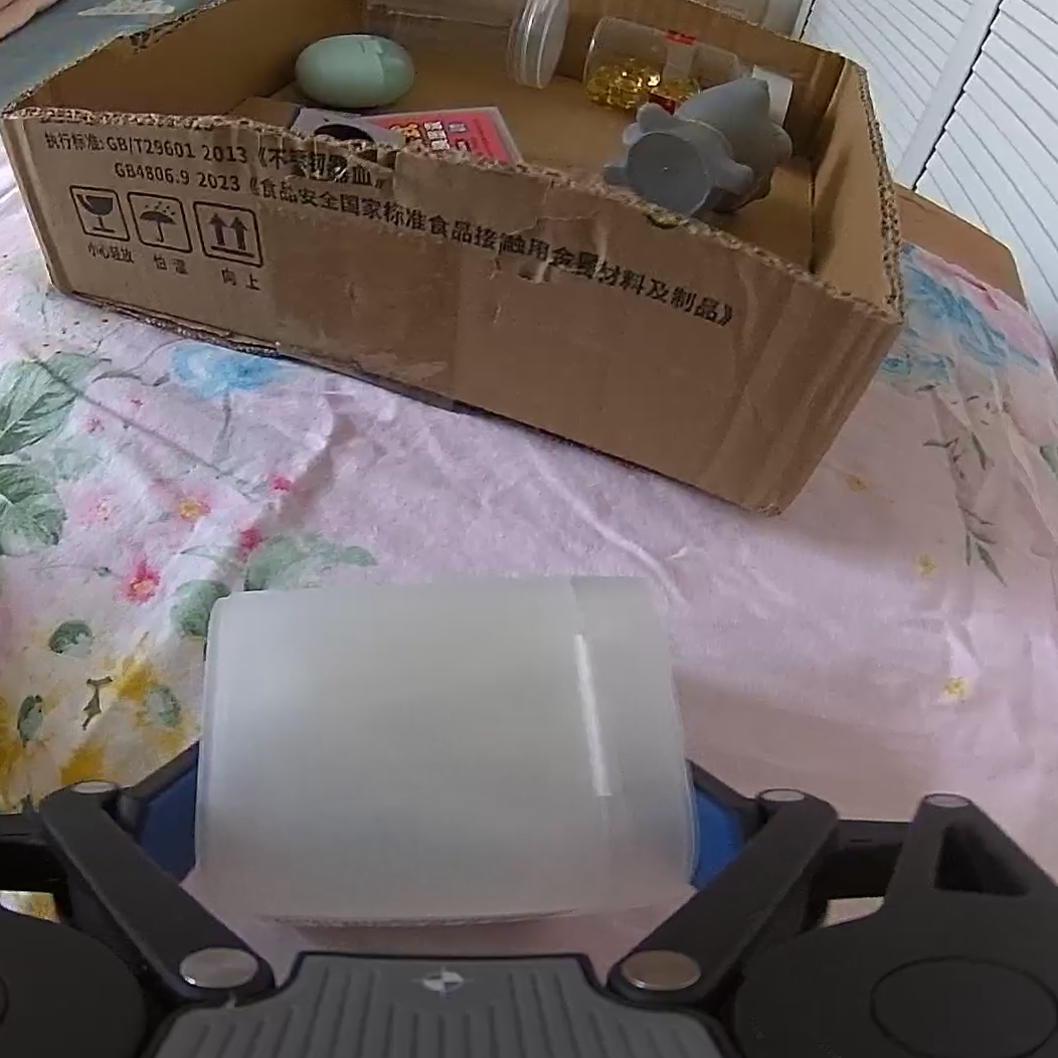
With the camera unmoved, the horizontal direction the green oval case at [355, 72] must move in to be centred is right.
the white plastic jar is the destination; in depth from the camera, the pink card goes closer
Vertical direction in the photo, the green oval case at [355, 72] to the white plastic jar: down.
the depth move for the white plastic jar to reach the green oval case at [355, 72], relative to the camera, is farther
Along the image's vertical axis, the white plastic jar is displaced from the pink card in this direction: down.
